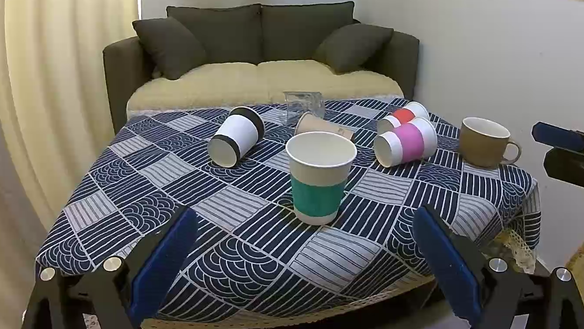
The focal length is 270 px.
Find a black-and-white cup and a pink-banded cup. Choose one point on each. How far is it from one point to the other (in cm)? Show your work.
Black-and-white cup: at (236, 137), depth ≈ 40.7 cm
Pink-banded cup: at (406, 142), depth ≈ 40.7 cm
Gap in the image plane ≈ 26.6 cm
Depth gap = 40.7 - 40.7 = 0.0 cm
Distance = √(gap in the image plane² + depth gap²) = √(26.6² + 0.0²) = 26.6 cm
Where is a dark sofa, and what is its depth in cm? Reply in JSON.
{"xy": [262, 49], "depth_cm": 145.2}
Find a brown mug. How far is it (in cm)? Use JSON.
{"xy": [484, 142], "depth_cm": 39.6}
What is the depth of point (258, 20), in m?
1.40
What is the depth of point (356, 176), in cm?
40.6
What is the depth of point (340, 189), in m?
0.29
